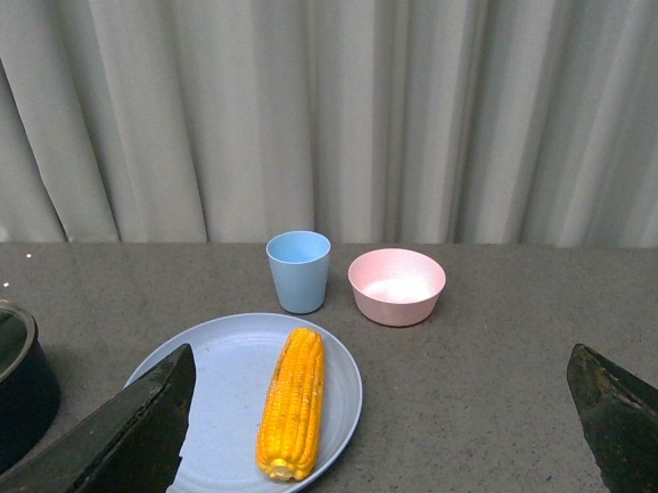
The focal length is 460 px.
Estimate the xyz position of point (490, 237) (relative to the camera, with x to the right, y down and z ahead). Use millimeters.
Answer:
(260, -14, 726)

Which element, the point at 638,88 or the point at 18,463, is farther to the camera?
the point at 638,88

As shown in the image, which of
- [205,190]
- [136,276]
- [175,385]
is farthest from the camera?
[205,190]

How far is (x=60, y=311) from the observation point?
0.58 metres

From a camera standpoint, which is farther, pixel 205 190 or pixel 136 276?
pixel 205 190

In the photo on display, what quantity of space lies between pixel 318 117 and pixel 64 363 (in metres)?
0.45

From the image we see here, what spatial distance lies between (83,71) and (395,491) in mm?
633

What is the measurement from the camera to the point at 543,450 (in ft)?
1.28

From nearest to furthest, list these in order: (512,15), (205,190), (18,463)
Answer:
(18,463) → (512,15) → (205,190)

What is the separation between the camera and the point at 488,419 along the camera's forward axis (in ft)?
1.38

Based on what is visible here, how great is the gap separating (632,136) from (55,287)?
0.84 metres

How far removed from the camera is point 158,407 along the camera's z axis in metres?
0.08

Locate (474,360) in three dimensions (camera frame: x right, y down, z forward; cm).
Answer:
(15.8, 12.4, 48.8)

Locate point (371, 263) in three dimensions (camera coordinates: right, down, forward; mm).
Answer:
(57, 23, 605)

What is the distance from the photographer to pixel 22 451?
0.39 meters

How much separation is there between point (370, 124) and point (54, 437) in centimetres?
51.4

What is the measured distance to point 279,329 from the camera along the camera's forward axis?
511 millimetres

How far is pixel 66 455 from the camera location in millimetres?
66

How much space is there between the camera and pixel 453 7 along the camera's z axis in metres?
0.56

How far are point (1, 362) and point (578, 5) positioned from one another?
2.565 ft

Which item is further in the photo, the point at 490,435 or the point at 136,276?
the point at 136,276

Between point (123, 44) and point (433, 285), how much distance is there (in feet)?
1.60

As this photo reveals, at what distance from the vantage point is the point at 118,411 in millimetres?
76
